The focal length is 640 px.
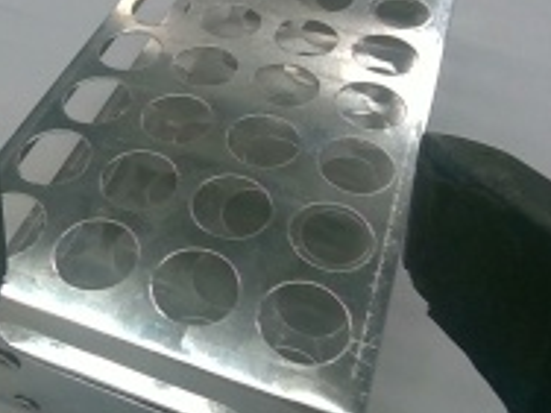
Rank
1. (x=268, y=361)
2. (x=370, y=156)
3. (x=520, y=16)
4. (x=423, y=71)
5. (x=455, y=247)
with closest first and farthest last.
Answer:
(x=455, y=247) < (x=268, y=361) < (x=370, y=156) < (x=423, y=71) < (x=520, y=16)

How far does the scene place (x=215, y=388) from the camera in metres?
0.13

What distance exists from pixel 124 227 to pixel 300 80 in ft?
0.23

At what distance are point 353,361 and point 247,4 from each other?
122 millimetres

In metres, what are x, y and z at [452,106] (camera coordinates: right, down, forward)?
(0.075, -0.044, 0.294)

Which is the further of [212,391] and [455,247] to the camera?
[212,391]

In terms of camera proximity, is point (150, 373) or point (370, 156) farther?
point (370, 156)

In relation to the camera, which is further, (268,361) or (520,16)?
(520,16)

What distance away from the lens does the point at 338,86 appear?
181mm

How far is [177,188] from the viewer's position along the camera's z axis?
6.00 inches

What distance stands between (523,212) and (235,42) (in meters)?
0.13

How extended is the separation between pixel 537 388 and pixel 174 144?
10.4 centimetres

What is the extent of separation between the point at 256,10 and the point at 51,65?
13.2 cm

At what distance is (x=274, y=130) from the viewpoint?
0.17 metres

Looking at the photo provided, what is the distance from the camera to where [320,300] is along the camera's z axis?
0.453ft

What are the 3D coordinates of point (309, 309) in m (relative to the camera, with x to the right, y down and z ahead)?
(0.006, 0.021, 0.136)

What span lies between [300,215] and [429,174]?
56 millimetres

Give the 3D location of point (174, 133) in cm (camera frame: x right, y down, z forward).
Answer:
(-2.7, -1.9, 16.4)

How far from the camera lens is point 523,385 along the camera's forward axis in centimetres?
8.4

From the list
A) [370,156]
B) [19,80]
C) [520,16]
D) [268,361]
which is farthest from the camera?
[520,16]

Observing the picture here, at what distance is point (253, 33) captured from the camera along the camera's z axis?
194 mm

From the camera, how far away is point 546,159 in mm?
278

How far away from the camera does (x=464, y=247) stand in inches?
3.63
